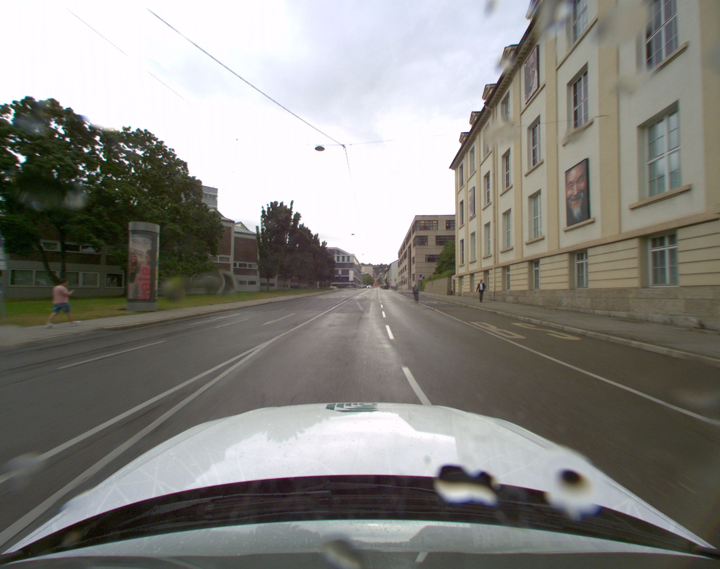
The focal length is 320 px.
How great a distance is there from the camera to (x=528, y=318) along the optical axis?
14077 mm

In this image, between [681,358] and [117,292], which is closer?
[681,358]

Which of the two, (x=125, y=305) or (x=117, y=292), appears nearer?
(x=125, y=305)

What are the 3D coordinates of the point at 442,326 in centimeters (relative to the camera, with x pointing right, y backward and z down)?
(292, -1147, 150)

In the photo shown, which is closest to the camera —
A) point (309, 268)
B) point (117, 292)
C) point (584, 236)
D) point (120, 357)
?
point (120, 357)

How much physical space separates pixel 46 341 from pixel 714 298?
1962cm

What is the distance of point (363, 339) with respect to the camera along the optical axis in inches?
342

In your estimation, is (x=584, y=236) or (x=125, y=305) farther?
(x=125, y=305)

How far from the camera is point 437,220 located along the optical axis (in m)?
75.7

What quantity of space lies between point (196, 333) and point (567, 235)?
18706 mm

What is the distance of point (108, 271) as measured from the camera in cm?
3364

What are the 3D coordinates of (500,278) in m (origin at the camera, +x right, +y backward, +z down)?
(11.58, -26.76, -0.45)

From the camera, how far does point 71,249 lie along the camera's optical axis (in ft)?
121

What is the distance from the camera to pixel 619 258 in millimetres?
13764

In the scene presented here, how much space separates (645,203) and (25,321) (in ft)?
77.3

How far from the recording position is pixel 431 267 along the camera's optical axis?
247 ft

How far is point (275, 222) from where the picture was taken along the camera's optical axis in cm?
4727

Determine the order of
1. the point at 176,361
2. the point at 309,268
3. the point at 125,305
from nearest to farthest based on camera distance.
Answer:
the point at 176,361, the point at 125,305, the point at 309,268

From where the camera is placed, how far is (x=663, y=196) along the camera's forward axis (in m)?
11.8

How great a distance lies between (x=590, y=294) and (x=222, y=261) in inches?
1577

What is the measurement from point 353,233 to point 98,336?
34.0m

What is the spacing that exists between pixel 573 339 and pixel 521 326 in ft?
9.69

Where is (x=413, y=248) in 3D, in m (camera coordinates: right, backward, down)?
(13.10, -79.01, -8.70)
